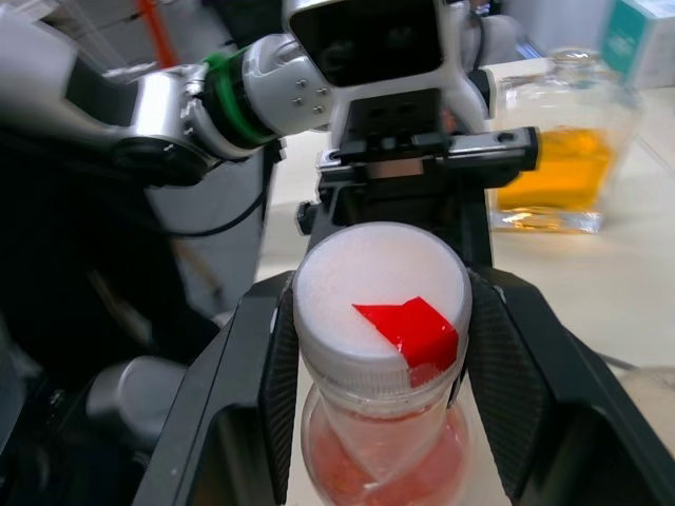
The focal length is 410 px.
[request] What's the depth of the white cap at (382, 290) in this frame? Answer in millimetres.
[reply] About 83 millimetres.
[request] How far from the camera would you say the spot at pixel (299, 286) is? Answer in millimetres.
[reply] About 85 millimetres.
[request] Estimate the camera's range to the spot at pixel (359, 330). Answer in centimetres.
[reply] About 7.6 centimetres.
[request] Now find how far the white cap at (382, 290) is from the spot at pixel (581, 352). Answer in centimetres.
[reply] About 3.6 centimetres.
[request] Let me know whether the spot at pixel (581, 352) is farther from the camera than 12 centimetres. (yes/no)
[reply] No.
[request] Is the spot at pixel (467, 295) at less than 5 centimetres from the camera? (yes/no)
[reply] No.
